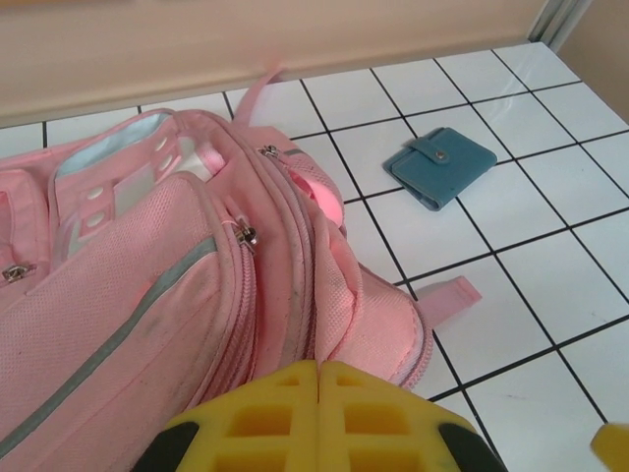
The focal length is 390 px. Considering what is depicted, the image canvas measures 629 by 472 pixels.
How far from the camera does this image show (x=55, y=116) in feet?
1.428

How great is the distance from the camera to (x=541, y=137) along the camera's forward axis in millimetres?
482

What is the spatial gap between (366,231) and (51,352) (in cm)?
28.5

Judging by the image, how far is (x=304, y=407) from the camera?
6.9cm

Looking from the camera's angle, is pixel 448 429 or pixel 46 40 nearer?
pixel 448 429

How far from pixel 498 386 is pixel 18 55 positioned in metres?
0.557

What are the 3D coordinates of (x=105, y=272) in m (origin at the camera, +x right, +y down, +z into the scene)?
(-0.088, 0.015, 0.164)

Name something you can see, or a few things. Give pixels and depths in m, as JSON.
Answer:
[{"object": "pink strap", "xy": [443, 295], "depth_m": 0.357}]

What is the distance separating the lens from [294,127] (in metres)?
0.452

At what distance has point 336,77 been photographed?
0.506 m

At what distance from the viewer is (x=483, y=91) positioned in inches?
20.38

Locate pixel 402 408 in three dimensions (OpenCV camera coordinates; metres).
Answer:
(0.016, 0.030, 0.069)

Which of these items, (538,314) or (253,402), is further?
(538,314)

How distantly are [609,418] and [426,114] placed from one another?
14.15 inches

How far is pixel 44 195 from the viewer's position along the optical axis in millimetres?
323

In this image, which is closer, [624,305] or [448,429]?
[448,429]

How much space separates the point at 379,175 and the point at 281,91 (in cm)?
16.9

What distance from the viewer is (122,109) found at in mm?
447
